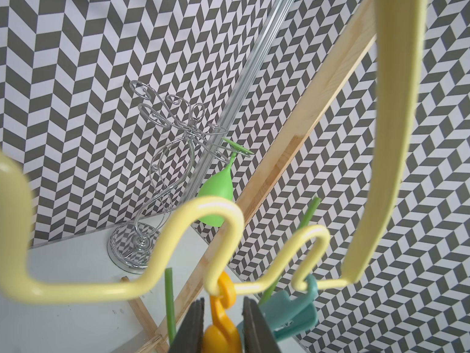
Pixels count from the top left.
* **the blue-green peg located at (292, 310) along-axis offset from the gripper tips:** 7 mm
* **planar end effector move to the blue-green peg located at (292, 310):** right by 41 mm; down by 13 mm
